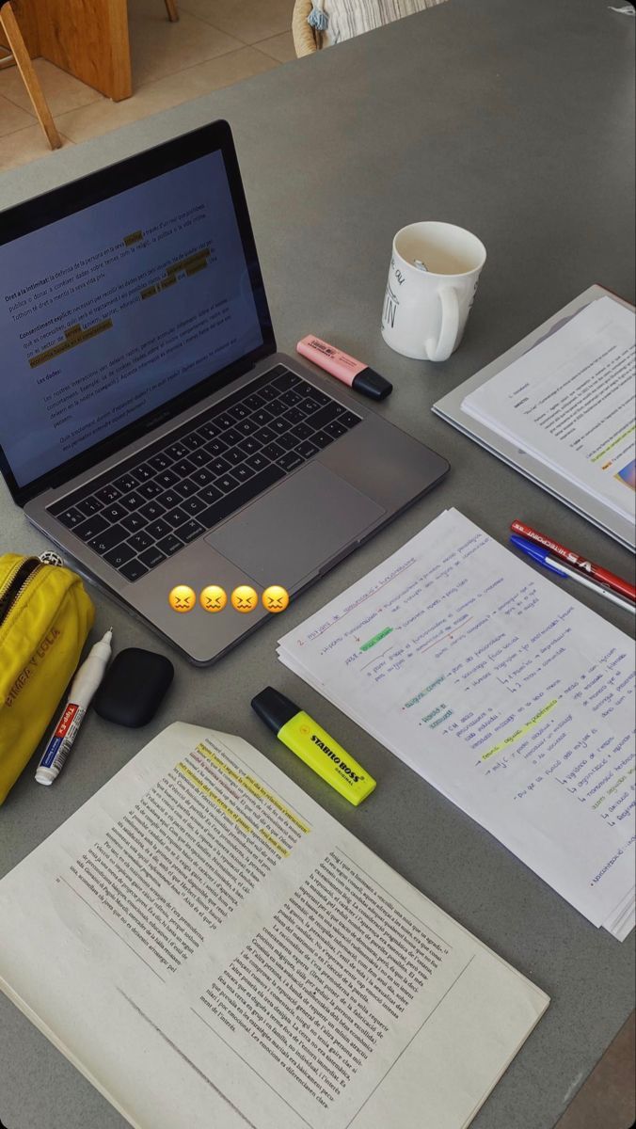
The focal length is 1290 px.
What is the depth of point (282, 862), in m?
0.81
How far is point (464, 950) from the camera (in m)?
0.79
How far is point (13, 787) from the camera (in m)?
0.84
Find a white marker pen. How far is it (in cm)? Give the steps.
Pixel: (74, 710)
Edges: (42, 783), (111, 628)
Apparent span = √((111 - 42)² + (783 - 628)²) = 170 px
Actual span ≈ 11.3 cm
Distance = focal length · actual span / apparent span = 1290 · 11.3 / 170 = 85.7 cm
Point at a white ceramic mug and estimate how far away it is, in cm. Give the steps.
Pixel: (431, 289)
Edges: (414, 357), (446, 224)
Apparent span = √((446 - 414)² + (357 - 224)²) = 137 px
Actual span ≈ 11.5 cm
Distance = focal length · actual span / apparent span = 1290 · 11.5 / 137 = 108.3 cm
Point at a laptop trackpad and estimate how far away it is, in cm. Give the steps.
Pixel: (296, 526)
Edges: (224, 555), (366, 495)
Apparent span = √((366 - 224)² + (555 - 495)²) = 154 px
Actual span ≈ 11.6 cm
Distance = focal length · actual span / apparent span = 1290 · 11.6 / 154 = 97.2 cm
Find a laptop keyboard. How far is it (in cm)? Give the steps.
Pixel: (202, 470)
Edges: (85, 541), (329, 396)
Apparent span = √((329 - 85)² + (541 - 396)²) = 284 px
Actual span ≈ 21.8 cm
Distance = focal length · actual span / apparent span = 1290 · 21.8 / 284 = 99.0 cm
